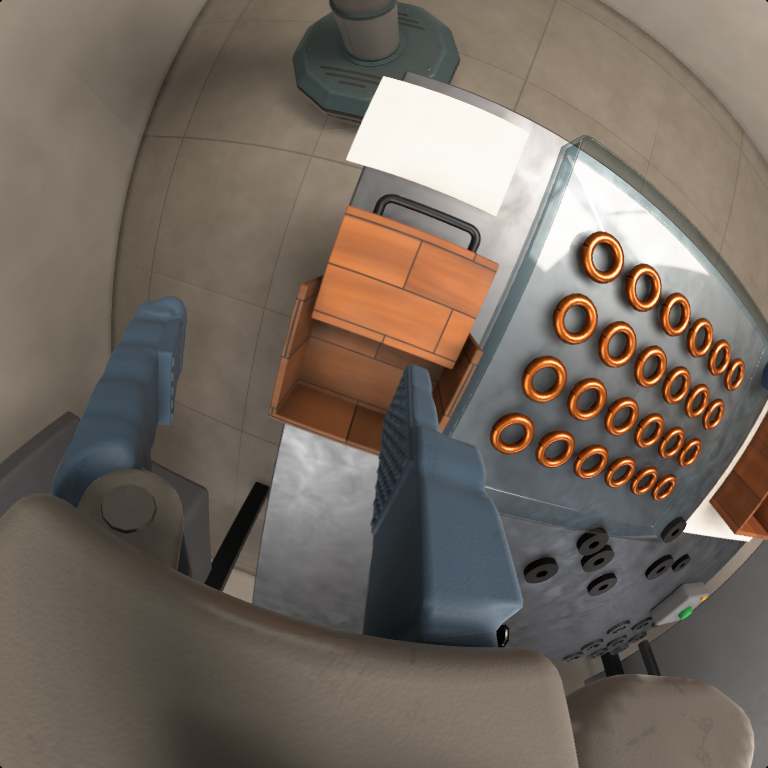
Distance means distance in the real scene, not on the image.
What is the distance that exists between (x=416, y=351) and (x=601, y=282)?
246mm

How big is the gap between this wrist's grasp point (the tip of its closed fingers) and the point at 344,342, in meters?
0.251

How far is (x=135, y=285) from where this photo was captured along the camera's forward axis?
1148 mm

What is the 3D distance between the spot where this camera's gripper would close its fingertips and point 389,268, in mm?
188

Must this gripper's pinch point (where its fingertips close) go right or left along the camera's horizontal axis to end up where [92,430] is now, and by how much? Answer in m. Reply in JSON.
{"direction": "left", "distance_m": 0.061}

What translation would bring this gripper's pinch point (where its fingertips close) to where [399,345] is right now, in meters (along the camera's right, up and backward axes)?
(0.011, 0.043, -0.181)

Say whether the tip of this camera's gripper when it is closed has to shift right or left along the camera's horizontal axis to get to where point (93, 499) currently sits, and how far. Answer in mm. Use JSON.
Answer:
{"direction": "left", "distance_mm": 53}

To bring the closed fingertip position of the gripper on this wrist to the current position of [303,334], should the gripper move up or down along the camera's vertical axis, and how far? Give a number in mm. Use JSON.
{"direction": "up", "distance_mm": 57}

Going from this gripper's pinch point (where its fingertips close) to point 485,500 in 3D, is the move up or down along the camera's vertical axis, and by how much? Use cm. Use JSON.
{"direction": "down", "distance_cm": 2.3}

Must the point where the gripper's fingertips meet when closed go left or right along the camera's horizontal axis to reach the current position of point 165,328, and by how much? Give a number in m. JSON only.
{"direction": "left", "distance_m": 0.079}

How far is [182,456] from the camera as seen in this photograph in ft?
5.011

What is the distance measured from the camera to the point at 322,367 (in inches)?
15.72

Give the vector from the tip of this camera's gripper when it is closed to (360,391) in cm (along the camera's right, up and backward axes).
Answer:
(-3.4, -0.5, -26.5)

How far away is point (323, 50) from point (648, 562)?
1742 millimetres

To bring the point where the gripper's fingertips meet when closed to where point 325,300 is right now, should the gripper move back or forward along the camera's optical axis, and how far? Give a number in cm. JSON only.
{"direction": "forward", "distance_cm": 16.6}

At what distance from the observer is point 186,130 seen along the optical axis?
0.865 metres

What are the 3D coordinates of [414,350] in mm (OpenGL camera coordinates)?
(31, 34, -326)

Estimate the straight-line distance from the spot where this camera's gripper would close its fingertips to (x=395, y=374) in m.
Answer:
0.253

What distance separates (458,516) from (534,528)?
572 millimetres

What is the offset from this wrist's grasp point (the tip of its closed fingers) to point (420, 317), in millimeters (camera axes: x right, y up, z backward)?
(31, 69, -168)
